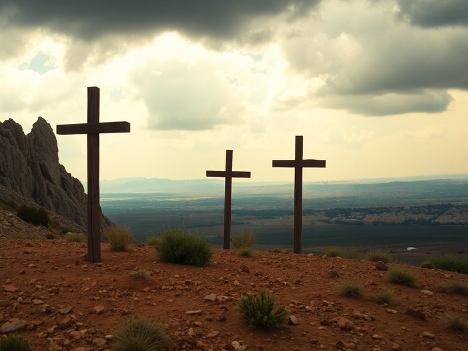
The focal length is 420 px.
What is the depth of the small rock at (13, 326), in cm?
677.3
